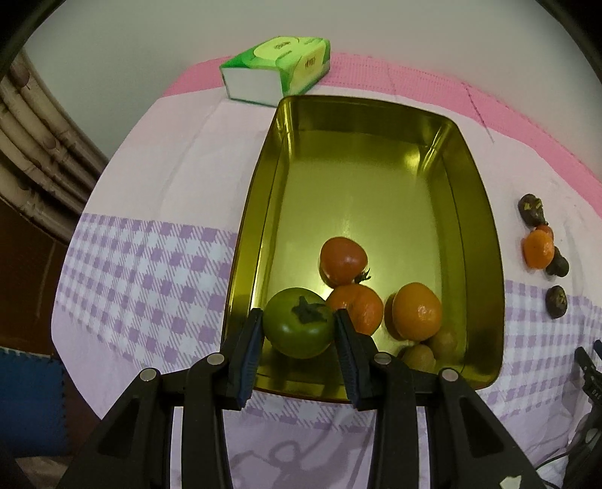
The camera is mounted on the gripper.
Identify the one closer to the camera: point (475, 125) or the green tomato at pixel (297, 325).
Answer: green tomato at pixel (297, 325)
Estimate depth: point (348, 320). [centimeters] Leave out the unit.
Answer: 10.2
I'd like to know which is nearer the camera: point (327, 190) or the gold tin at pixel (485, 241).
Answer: gold tin at pixel (485, 241)
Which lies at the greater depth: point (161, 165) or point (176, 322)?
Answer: point (161, 165)
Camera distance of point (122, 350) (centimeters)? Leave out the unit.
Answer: 15.9
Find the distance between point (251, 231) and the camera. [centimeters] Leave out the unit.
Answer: 15.1
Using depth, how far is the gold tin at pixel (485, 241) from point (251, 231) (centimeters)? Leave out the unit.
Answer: 17.4
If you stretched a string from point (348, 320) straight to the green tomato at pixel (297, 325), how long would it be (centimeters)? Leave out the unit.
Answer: 2.3
